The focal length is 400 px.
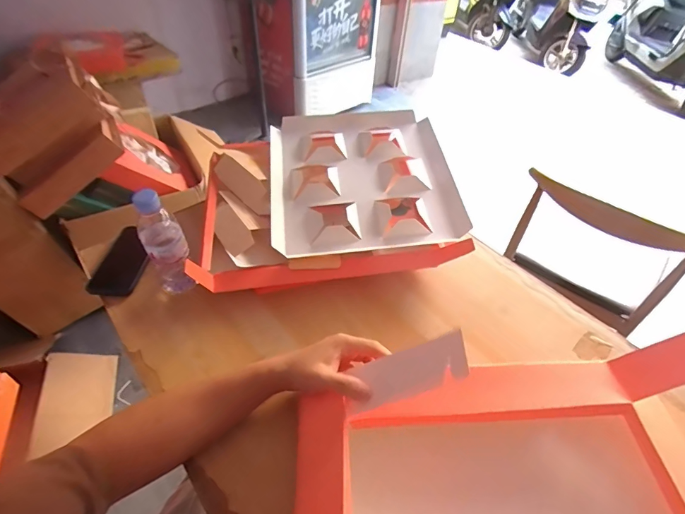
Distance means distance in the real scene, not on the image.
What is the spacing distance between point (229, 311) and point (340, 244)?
0.684 ft

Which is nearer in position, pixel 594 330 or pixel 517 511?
pixel 517 511

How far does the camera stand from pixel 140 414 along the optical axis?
1.480ft

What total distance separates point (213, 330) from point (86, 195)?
0.86m

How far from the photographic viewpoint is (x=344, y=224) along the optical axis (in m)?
0.69

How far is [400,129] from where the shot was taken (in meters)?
0.87

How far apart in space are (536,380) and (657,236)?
64.8 cm

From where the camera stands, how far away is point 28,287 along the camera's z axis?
4.085 ft

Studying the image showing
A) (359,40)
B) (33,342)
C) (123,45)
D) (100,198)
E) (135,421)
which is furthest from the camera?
(359,40)

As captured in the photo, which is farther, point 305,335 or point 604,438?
point 305,335

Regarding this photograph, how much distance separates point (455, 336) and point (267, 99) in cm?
249.1

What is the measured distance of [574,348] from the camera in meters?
0.60

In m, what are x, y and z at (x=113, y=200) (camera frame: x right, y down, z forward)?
(-0.702, -0.172, 1.219)

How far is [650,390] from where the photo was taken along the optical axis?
461 millimetres

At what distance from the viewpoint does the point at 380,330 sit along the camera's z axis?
2.051 feet

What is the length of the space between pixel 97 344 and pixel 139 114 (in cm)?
92.5

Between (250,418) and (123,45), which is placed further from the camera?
(123,45)

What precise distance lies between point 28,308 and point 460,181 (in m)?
2.12

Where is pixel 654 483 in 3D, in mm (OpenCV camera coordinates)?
(333, 241, 424)

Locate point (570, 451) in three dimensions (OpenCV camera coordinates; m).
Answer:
(0.268, 0.228, 0.466)

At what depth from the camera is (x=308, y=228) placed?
0.69 metres

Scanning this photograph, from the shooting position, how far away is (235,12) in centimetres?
224.4

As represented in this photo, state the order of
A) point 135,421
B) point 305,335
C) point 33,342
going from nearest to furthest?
point 135,421
point 305,335
point 33,342
